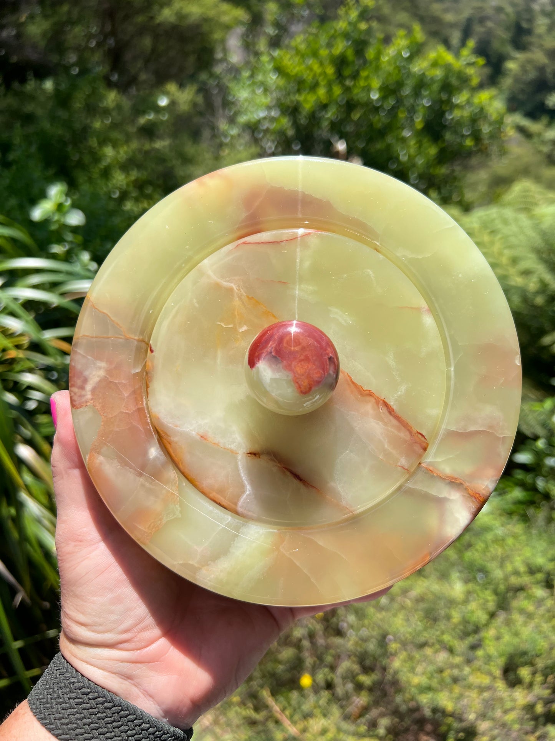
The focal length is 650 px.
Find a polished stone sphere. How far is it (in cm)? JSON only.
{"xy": [292, 367], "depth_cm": 23.4}
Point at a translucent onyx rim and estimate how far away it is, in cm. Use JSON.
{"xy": [451, 313], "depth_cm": 25.5}
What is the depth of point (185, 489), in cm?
25.4
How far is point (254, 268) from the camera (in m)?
0.26
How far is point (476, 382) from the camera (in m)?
0.25
